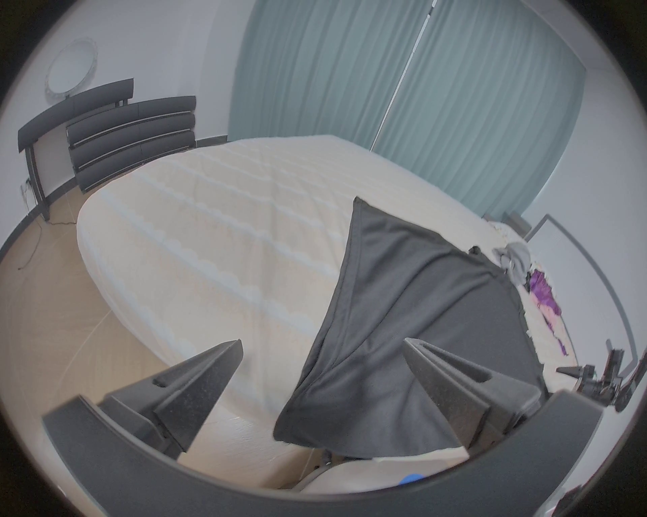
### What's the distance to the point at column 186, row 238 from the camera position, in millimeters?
177 millimeters.

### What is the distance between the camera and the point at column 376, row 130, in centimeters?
124.9 centimeters.

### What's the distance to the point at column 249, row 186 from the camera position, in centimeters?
29.0 centimeters.

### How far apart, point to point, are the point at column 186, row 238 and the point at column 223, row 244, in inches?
1.9 inches.

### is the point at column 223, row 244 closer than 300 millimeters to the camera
Yes.

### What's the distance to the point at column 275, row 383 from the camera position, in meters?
0.119 meters.

